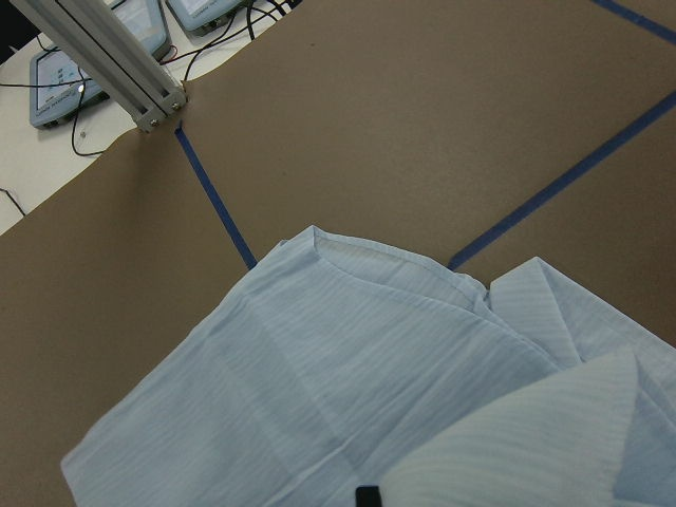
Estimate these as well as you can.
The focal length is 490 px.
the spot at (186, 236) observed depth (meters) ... 0.498
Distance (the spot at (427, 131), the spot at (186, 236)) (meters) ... 0.259
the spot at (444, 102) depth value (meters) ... 0.453
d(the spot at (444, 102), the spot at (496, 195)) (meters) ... 0.115
